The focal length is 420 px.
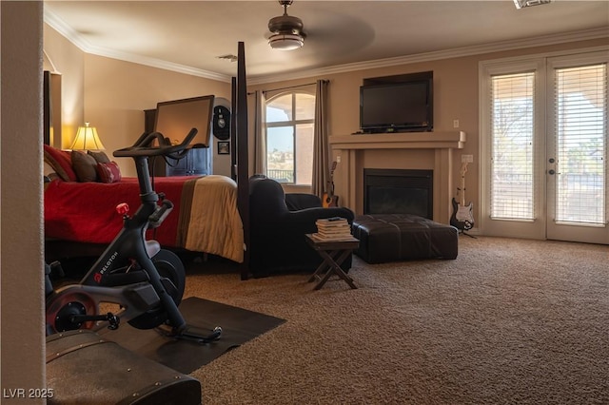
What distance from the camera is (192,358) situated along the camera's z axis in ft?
6.54

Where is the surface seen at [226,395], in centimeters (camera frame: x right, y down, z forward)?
(-31, 77, 165)

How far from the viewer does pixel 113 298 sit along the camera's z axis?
1.95 metres

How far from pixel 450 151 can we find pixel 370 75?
181 centimetres

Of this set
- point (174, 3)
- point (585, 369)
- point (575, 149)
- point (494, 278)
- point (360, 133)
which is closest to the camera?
point (585, 369)

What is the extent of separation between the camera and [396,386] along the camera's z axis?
5.62 feet

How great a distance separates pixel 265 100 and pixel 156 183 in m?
4.41

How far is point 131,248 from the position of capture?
202 cm

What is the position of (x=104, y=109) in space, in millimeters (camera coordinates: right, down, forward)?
(-2778, -1287, 5770)

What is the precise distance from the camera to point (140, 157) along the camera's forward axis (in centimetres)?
200

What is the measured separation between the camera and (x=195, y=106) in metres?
6.40

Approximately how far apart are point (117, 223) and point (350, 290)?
1.94 metres

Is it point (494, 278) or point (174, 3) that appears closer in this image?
point (494, 278)

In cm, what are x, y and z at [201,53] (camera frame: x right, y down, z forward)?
(-150, -216, 604)

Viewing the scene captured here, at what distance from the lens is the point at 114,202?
341 centimetres

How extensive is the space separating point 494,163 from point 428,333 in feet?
13.0

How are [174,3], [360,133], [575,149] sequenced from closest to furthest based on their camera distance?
[174,3] < [575,149] < [360,133]

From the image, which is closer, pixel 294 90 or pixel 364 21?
pixel 364 21

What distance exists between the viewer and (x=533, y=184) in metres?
5.28

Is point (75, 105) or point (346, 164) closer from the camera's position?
point (75, 105)

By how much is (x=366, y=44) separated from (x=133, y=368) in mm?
5276

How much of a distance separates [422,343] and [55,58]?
15.9ft

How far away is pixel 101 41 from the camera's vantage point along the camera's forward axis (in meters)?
5.38
